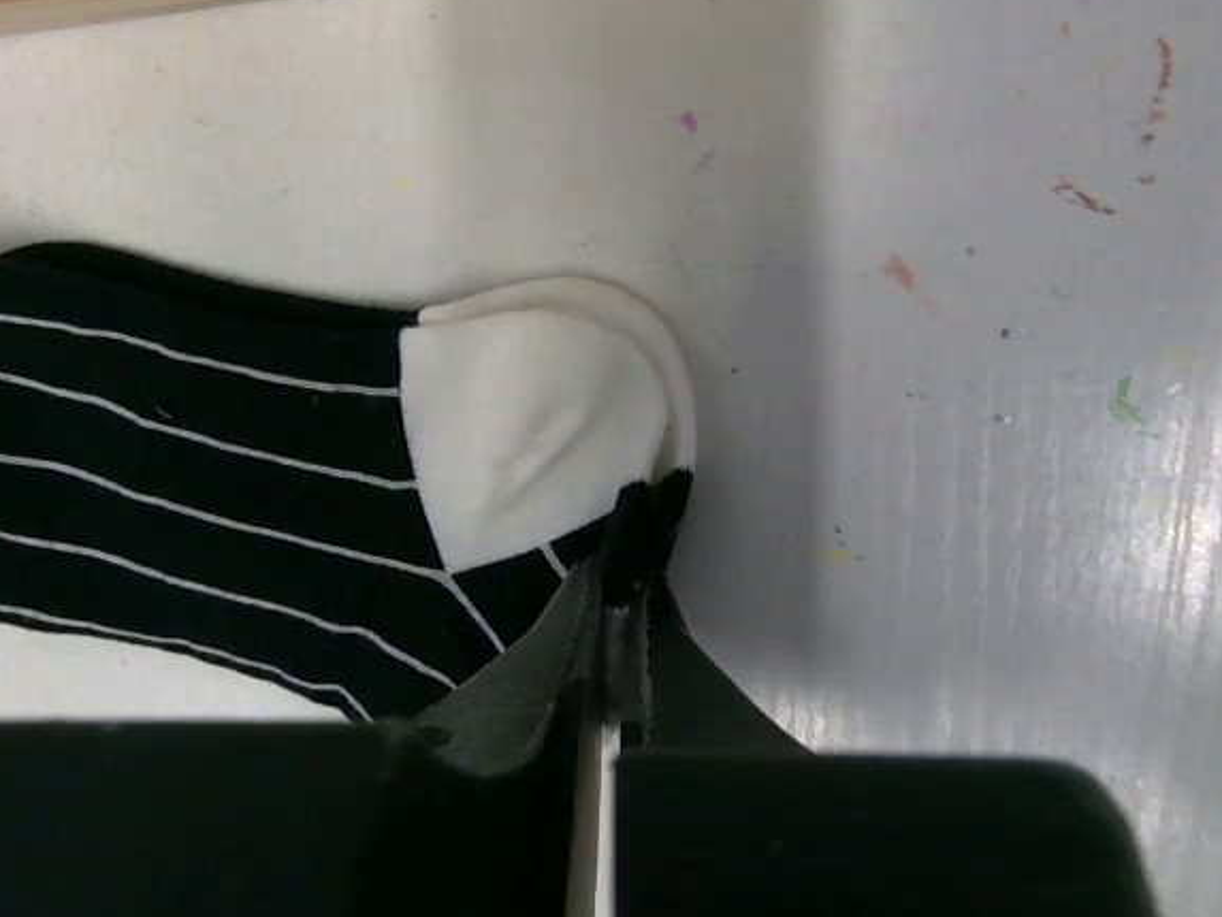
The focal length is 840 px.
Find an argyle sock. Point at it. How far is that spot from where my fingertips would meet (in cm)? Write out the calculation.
Where the fingertips would meet: pixel (626, 587), depth ≈ 14.9 cm
Argyle sock: pixel (329, 502), depth ≈ 16.3 cm
Ahead = object depth - fingertip depth = 16.3 - 14.9 = 1.4 cm
Right of the fingertips ≈ -5.9 cm
Down from the fingertips ≈ -1.5 cm
Total distance = sqrt(ahead^2 + right^2 + down^2) = sqrt(1.4^2 + (-5.9)^2 + (-1.5)^2) = 6.2 cm
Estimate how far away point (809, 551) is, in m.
0.14
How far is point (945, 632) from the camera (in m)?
0.14
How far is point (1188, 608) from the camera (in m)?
0.13
